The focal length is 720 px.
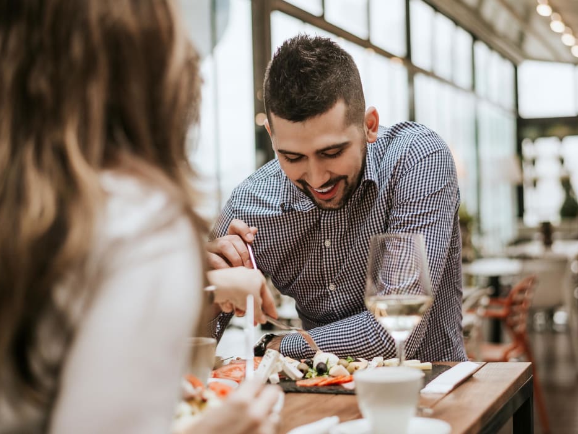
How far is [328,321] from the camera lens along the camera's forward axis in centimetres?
189

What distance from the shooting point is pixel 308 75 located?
1694 millimetres

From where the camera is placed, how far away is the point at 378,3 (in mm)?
7966

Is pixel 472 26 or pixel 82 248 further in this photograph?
pixel 472 26

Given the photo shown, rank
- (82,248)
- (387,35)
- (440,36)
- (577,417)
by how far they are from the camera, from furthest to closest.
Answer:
1. (440,36)
2. (387,35)
3. (577,417)
4. (82,248)

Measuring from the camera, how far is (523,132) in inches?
609

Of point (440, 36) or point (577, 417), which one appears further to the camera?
point (440, 36)

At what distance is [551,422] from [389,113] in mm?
4181

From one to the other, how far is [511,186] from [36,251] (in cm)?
1513

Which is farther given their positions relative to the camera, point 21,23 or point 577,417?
point 577,417

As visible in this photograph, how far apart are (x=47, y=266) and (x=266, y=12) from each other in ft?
16.7

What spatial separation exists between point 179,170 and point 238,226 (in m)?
0.93

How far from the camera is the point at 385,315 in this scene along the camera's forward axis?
1.12 metres

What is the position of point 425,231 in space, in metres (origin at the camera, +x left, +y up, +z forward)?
(-0.33, -0.03, 1.73)

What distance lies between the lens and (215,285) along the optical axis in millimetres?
1154

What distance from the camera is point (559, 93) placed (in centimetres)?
1497

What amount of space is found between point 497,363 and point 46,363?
1.03m

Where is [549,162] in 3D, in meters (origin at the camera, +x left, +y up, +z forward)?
(-5.36, 1.13, 14.94)

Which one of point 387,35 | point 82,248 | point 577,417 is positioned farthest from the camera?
point 387,35

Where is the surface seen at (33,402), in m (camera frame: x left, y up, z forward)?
(0.23, -0.17, 0.66)

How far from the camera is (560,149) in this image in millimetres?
14695

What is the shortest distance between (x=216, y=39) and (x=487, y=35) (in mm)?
8751

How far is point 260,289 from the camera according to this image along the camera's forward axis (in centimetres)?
119
